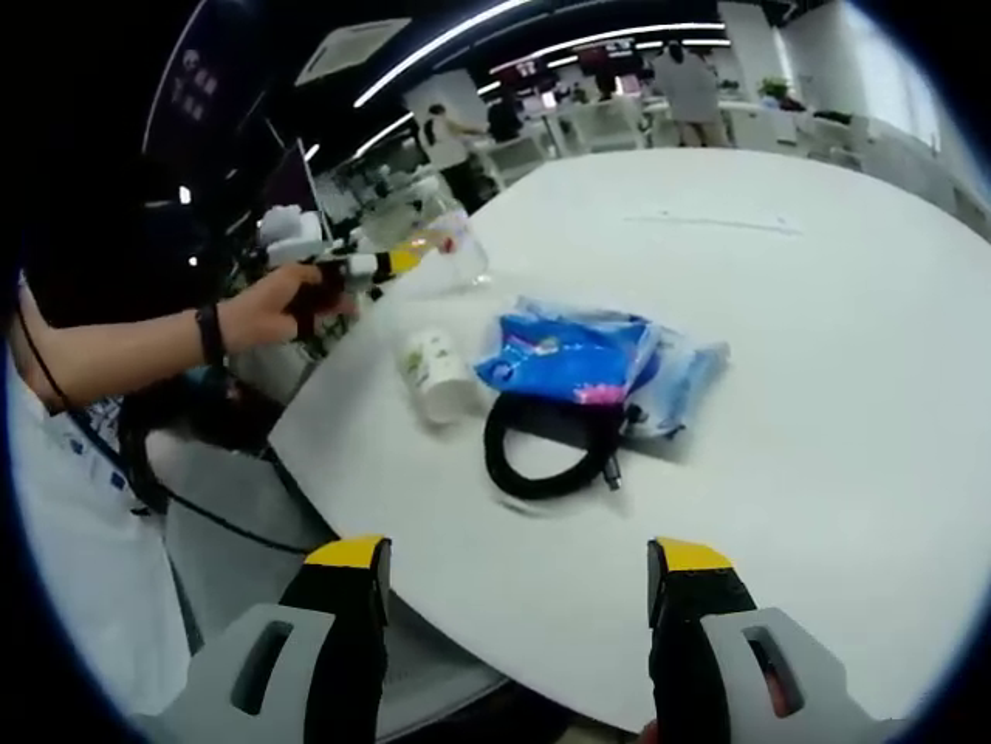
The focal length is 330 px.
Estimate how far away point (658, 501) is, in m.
0.195
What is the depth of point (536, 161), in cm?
213.5
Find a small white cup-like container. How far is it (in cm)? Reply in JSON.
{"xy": [434, 375], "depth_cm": 28.2}
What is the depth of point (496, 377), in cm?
27.1
